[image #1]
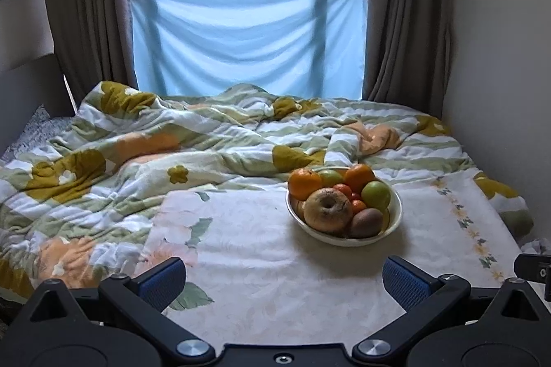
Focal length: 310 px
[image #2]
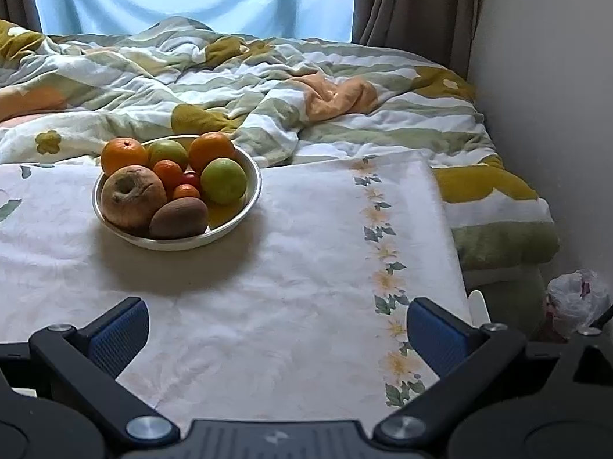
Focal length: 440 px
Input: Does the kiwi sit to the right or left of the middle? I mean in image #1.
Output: right
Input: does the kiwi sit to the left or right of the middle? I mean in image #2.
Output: left
